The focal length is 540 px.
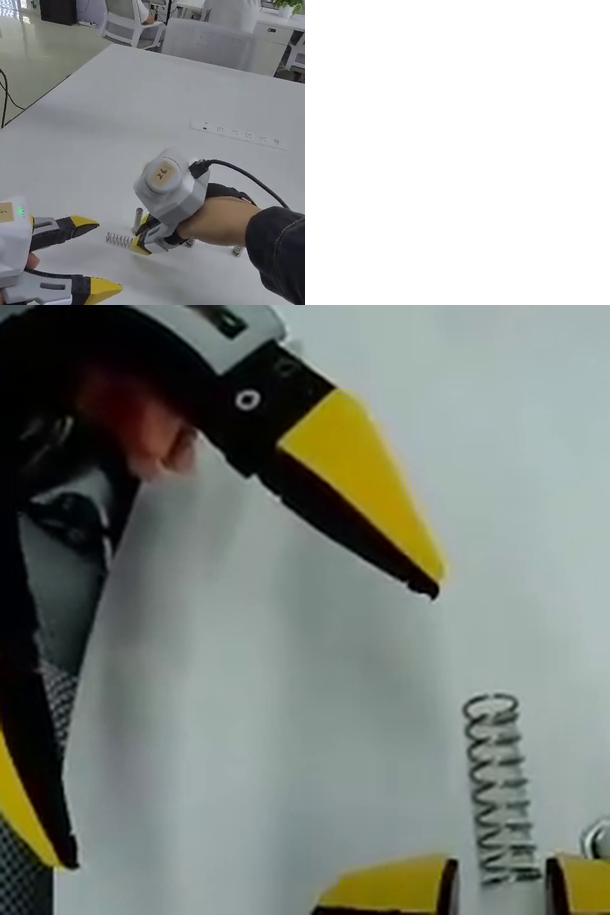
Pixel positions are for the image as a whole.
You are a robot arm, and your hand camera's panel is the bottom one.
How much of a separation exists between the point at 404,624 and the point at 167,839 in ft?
0.34

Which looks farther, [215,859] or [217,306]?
[215,859]

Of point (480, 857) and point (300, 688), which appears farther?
point (300, 688)

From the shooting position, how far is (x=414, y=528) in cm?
11.0

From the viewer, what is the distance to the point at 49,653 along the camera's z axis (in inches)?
7.86

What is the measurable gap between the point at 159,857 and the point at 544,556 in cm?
16.1

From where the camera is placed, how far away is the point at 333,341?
27.4 cm

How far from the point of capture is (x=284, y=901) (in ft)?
0.45

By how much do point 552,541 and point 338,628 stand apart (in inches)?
3.14

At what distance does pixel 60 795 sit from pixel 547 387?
0.24m

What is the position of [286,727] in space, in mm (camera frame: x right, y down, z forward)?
(-6, 35, 164)

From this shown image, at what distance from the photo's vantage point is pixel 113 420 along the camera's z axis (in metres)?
0.16

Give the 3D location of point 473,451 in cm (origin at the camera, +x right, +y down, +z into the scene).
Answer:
(6.5, -6.4, 20.4)

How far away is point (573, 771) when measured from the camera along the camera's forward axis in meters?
0.13

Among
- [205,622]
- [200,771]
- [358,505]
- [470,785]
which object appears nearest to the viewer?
[358,505]

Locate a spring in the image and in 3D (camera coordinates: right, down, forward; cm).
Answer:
[501,783], at (5.2, 4.8, 13.6)

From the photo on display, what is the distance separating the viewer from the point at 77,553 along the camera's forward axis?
0.721 ft

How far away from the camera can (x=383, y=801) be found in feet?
0.47
